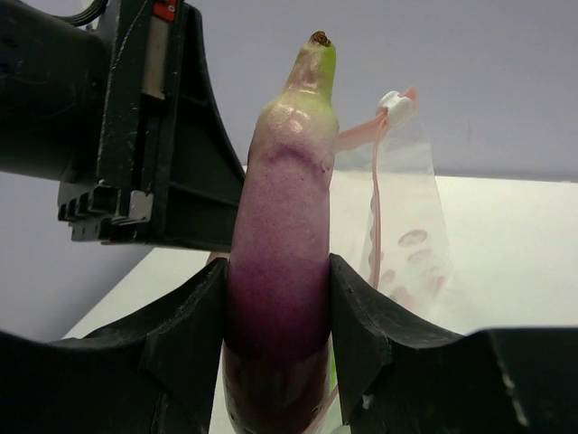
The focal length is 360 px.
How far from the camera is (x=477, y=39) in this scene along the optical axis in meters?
0.385

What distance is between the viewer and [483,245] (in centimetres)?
39.9

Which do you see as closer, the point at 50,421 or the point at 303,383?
the point at 50,421

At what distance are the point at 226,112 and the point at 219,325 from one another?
24.96 inches

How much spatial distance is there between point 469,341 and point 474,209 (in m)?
0.458

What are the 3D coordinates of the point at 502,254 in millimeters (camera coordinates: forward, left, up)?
(381, -228, -38)

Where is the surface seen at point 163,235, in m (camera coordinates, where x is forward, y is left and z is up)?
(0.138, 0.049, -0.006)

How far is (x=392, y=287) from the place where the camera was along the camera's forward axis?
398 mm

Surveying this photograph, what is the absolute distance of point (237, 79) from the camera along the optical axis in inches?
24.32

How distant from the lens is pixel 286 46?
519mm

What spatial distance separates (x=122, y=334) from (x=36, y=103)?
0.083 metres

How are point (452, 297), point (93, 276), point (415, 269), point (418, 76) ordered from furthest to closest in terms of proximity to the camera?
point (93, 276)
point (418, 76)
point (415, 269)
point (452, 297)

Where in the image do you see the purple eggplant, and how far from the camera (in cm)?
(280, 226), 11.9 cm

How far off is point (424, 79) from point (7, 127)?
449mm

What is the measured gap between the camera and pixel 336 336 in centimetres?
12.2

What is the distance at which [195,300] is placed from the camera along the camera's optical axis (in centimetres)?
9.7

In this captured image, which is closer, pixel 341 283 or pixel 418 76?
pixel 341 283

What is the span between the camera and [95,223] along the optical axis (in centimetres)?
12.7
